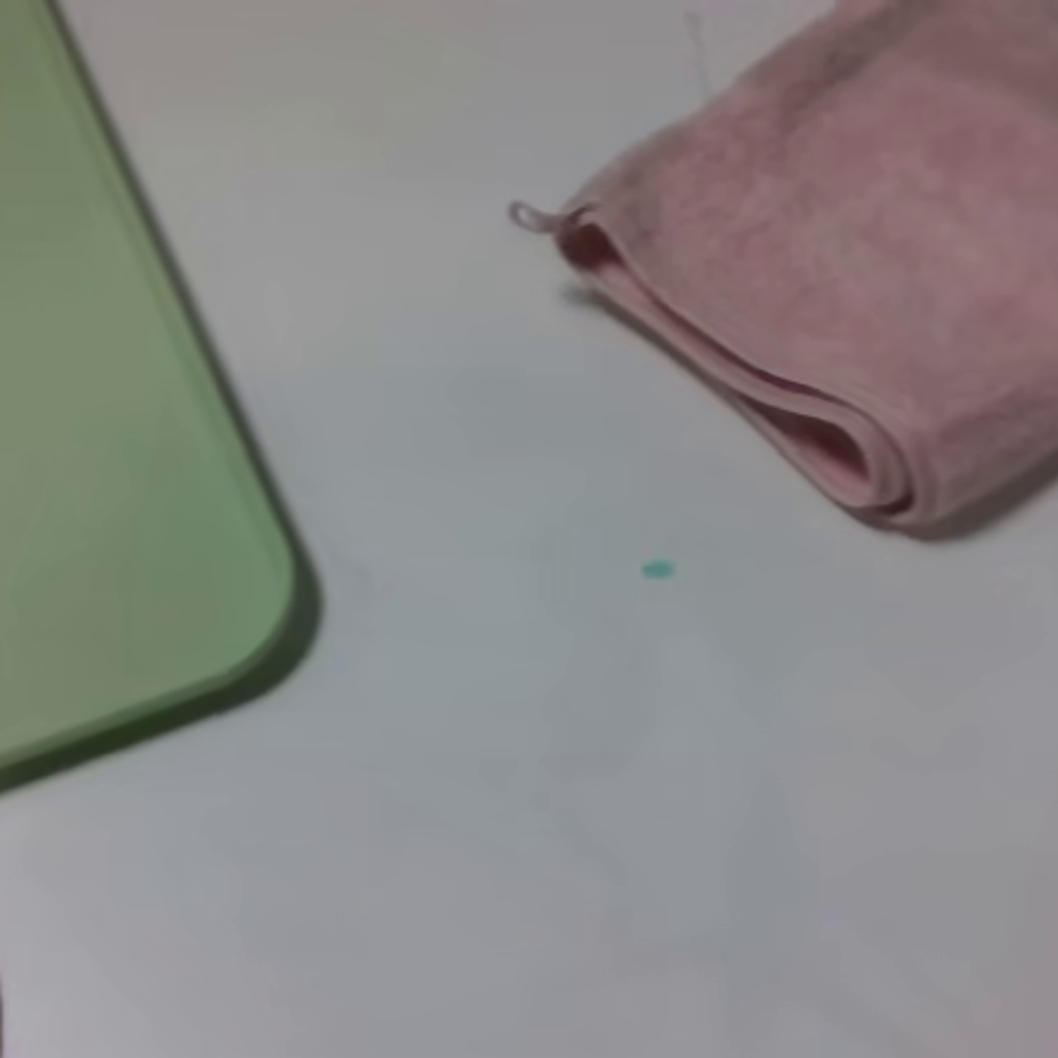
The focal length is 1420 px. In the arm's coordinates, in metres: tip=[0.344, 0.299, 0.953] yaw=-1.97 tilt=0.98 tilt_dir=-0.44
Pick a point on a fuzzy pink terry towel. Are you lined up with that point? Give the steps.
Fuzzy pink terry towel: at (960, 222)
Spot straight below the gripper: below the picture
Offset right in the picture ≈ 0.144 m
Offset up in the picture ≈ 0.292 m
Picture right, in the arm's axes = (cos(yaw), sin(yaw)) = (cos(-1.97), sin(-1.97)) = (-0.389, -0.921)
Picture up, in the arm's axes = (-sin(yaw), cos(yaw)) = (0.921, -0.389)
Move = offset right × picture right + offset up × picture up = 0.144 × (-0.389, -0.921) + 0.292 × (0.921, -0.389) = (0.213, -0.246) m
Goal = tip + move = (0.344, 0.299) + (0.213, -0.246) = (0.557, 0.053) m
Length of the move = √(0.213² + (-0.246)²) = 0.325 m
Lined up (within 0.02 m)? 0.325 ≥ 0.02, so no
